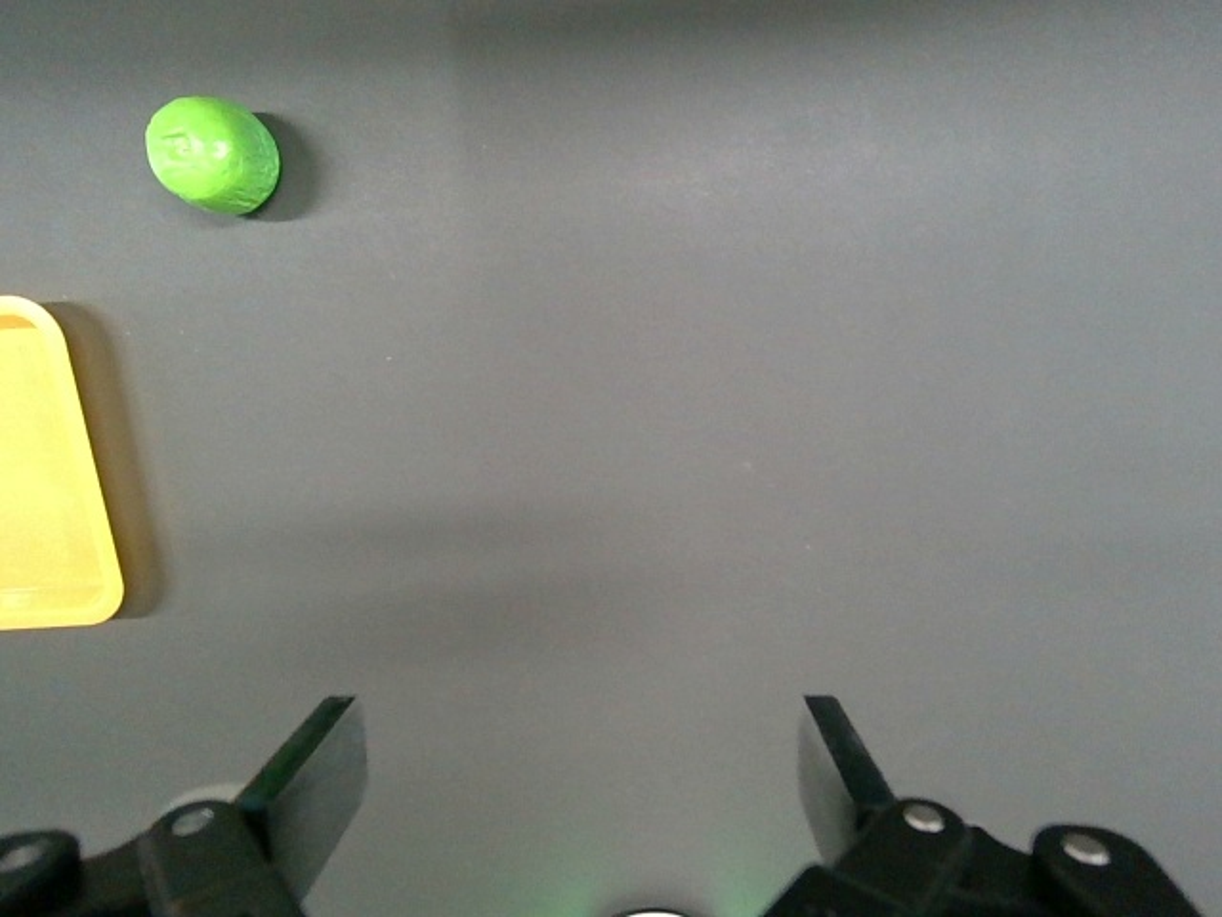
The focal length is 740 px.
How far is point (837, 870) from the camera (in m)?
0.090
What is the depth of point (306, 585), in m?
0.615
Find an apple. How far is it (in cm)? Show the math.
Position in the image: (212, 153)
Endpoints: (199, 206), (226, 100)
Apparent size = sqrt((226 - 199)^2 + (206 - 100)^2) = 109 px
Actual size ≈ 7.2 cm
Distance = focal length * actual size / apparent size = 740 * 7.2 / 109 = 48.9 cm
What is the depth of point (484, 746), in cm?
64.6
